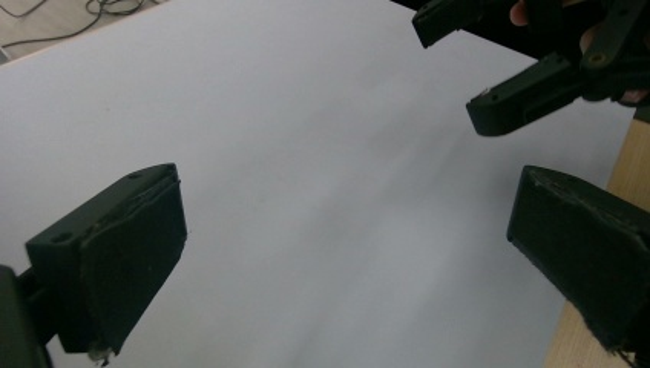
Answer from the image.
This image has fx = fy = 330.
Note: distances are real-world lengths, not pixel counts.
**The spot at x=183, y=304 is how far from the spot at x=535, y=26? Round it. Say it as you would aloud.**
Twenty-six centimetres

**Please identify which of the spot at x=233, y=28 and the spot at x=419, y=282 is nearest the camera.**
The spot at x=419, y=282

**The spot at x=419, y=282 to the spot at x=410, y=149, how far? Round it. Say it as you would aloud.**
Twelve centimetres

